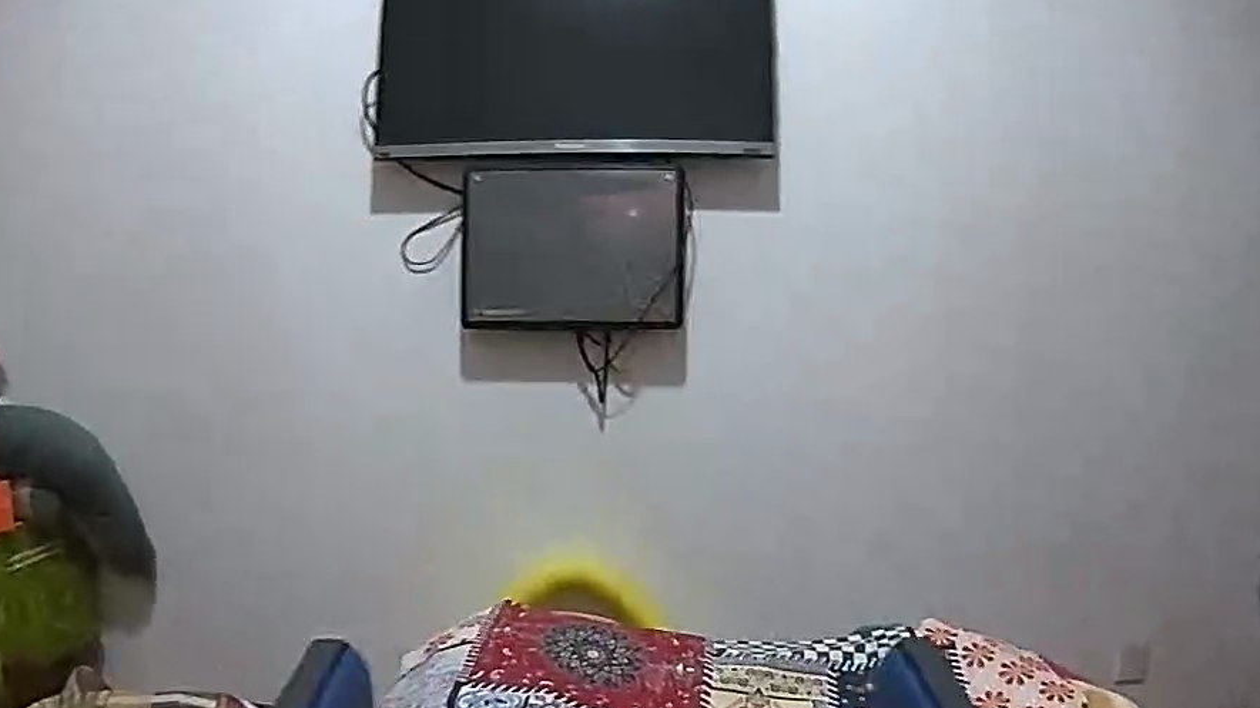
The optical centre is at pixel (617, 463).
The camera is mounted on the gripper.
Q: Determine the vector, in inches, from the camera's origin to the smaller dark screen, with components along x right, y down, z forward.
A: (-3.4, -12.4, 59.0)
Q: In inches, what is the displacement from the camera's optical center to the black television? Use the axes x right, y down, z forward.
A: (-3.3, -26.9, 57.6)
